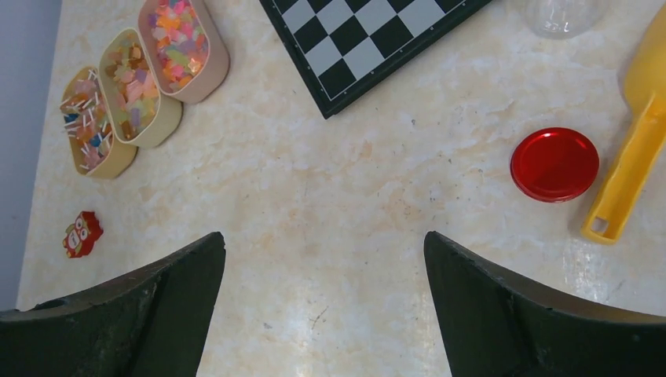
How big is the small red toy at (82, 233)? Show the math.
Actual size ≈ 7.9 cm
Edges: (68, 257), (94, 215)
Size in the image = √((94 - 68)² + (257 - 215)²) = 49 px
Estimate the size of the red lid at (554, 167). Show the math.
Actual size ≈ 6.4 cm
Edges: (554, 127), (554, 202)
Size in the image = 202 - 127 = 75 px
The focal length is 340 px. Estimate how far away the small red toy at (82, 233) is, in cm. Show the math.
Depth = focal length × actual size / size in the image = 340 × 7.9 / 49 = 54.8 cm
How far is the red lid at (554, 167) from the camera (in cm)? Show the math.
Depth = focal length × actual size / size in the image = 340 × 6.4 / 75 = 29.0 cm
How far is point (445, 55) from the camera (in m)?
0.35
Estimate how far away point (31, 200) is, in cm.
68.7
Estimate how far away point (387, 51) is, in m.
0.35
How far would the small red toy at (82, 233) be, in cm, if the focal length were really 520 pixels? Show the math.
Depth = focal length × actual size / size in the image = 520 × 7.9 / 49 = 83.8 cm
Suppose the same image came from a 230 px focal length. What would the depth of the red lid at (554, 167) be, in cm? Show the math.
Depth = focal length × actual size / size in the image = 230 × 6.4 / 75 = 19.6 cm
